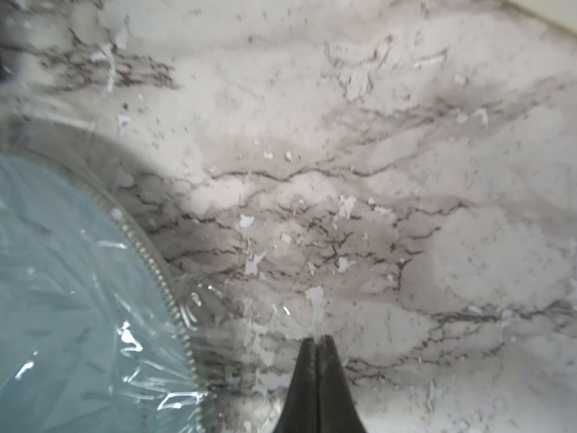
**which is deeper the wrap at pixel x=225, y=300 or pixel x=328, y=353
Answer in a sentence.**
Between the wrap at pixel x=225, y=300 and pixel x=328, y=353, the one lying at greater depth is the wrap at pixel x=225, y=300.

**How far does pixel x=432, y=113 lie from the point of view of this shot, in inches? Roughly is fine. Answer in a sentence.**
In this image, the depth of pixel x=432, y=113 is roughly 4 in.

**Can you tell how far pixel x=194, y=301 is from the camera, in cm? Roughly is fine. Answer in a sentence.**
Relative to the camera, pixel x=194, y=301 sits at a depth of 12 cm.

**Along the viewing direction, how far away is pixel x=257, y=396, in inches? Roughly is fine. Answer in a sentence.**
Pixel x=257, y=396 lies at roughly 4 in from the camera.

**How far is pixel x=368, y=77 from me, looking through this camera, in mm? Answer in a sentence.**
Pixel x=368, y=77 lies at roughly 116 mm from the camera.

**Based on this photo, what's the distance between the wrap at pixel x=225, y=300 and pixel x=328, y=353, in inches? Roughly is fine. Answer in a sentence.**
In the real scene, the wrap at pixel x=225, y=300 and pixel x=328, y=353 are separated by 2 in, point to point.

